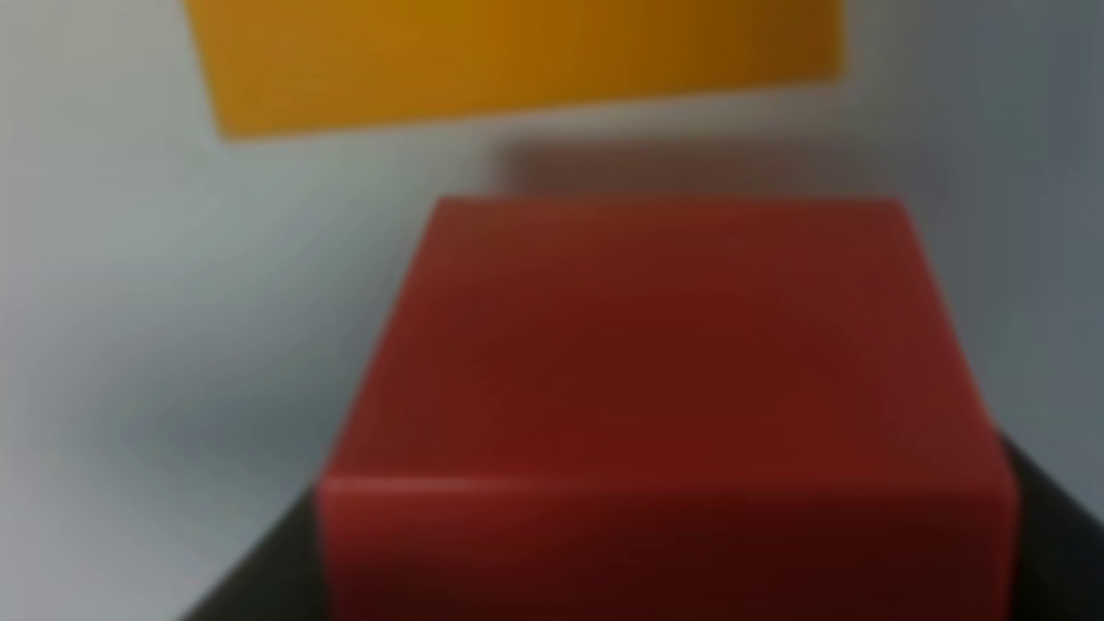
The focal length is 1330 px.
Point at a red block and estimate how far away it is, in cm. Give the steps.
Location: (652, 424)
Endpoints: (347, 426), (990, 426)
Size in the image = 990 - 347 = 643 px
Real size ~ 4.4 cm
Distance = focal length * real size / size in the image = 1330 * 4.4 / 643 = 9.1 cm
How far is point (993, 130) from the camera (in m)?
0.135
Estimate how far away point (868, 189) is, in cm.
13.7
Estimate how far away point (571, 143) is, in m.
0.133
